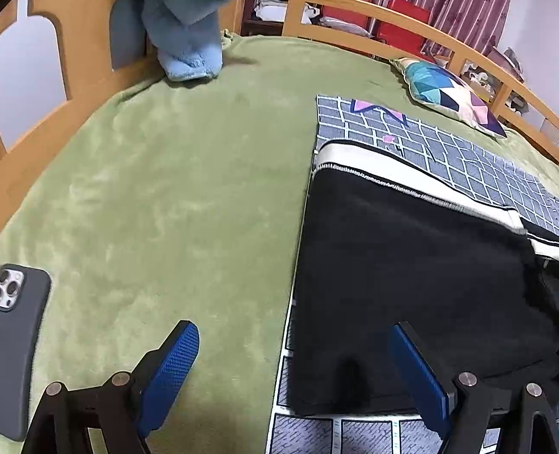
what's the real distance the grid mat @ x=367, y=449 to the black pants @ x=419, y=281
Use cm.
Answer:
13.1 cm.
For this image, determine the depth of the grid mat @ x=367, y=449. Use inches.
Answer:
4.5 in.
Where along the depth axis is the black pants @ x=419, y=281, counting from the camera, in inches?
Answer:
7.2 in.
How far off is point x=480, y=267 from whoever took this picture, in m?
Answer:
0.196 m.
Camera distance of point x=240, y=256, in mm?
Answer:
206 mm.
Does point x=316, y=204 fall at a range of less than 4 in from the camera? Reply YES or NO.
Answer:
NO.
